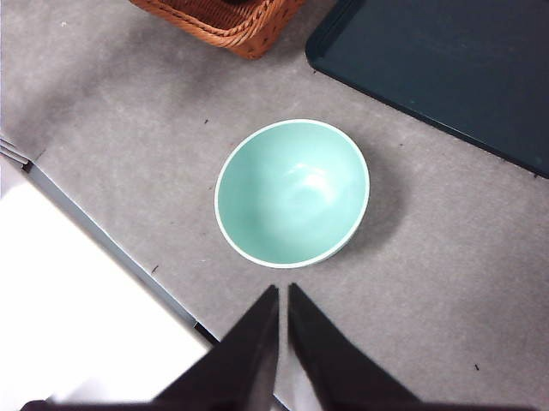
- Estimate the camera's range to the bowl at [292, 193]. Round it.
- About 14 in
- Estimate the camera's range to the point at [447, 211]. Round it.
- About 12 in
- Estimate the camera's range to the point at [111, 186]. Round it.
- About 16 in
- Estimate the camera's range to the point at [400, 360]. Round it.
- About 11 in
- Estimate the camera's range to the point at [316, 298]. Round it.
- About 12 in
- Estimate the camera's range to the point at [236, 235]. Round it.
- About 12 in
